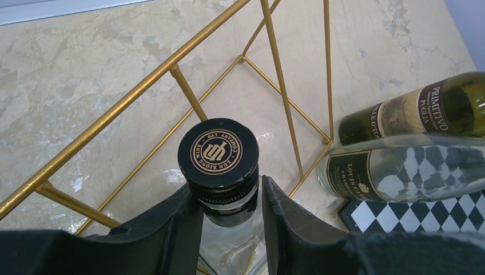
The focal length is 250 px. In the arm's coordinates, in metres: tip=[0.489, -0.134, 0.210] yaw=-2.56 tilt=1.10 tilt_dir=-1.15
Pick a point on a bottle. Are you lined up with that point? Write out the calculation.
Bottle: at (418, 167)
Where the gripper would land if lowered vertically: (194, 189)
Gap right in the image: about 0.204 m
Gap up in the image: about 0.020 m
Image right, in the arm's axes = (cos(yaw), sin(yaw)) = (cos(-2.56), sin(-2.56)) = (-0.836, -0.549)
Image up, in the arm's axes = (-sin(yaw), cos(yaw)) = (0.549, -0.836)
Move = gap right * image right + gap up * image up = 0.204 * (-0.836, -0.549) + 0.020 * (0.549, -0.836) = (-0.160, -0.129) m
Goal = tip + move = (0.489, -0.134) + (-0.160, -0.129) = (0.329, -0.263) m
Length of the move = sqrt((-0.160)^2 + (-0.129)^2) = 0.206 m
Lined up (within 0.02 m)? 0.206 >= 0.02, so no
